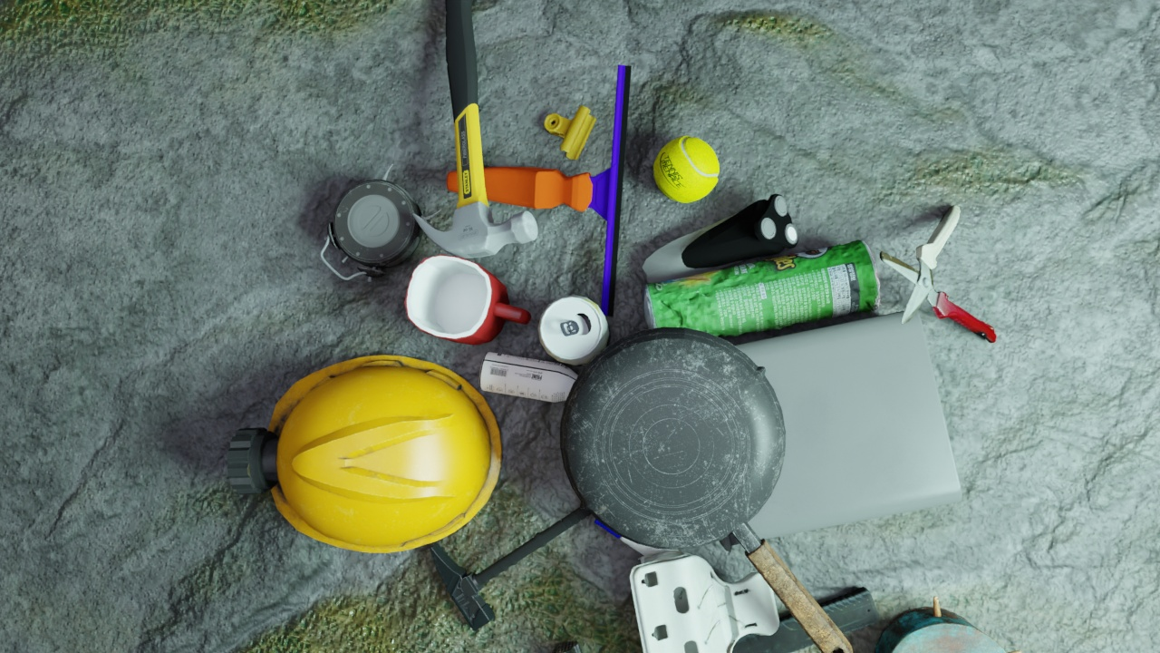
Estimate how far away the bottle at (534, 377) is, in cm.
85.3
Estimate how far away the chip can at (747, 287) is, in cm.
82.5
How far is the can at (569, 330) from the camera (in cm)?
81.0
